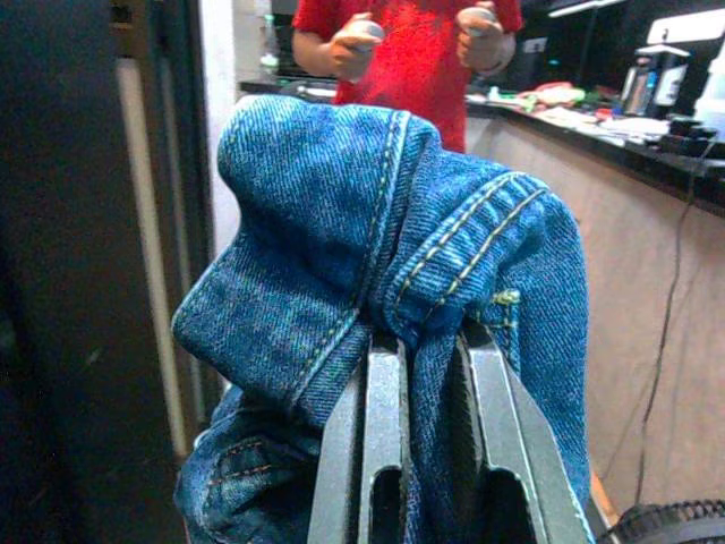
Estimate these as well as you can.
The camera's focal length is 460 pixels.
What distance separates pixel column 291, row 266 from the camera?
10.1 centimetres
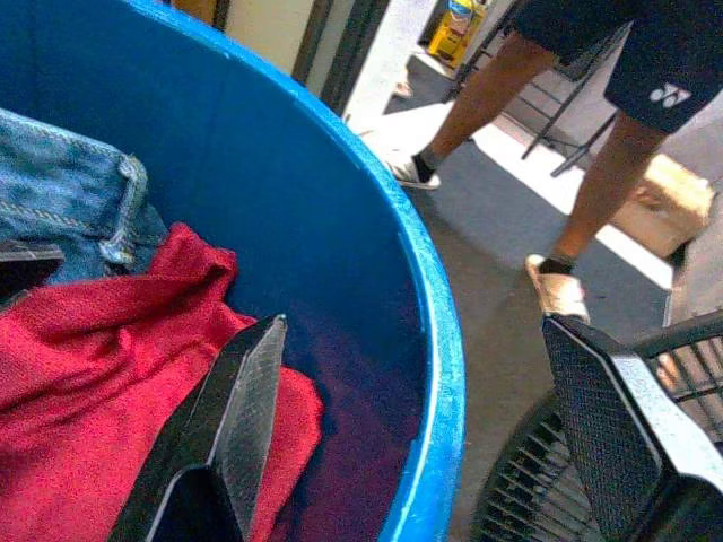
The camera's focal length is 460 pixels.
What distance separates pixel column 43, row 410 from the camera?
17.4 centimetres
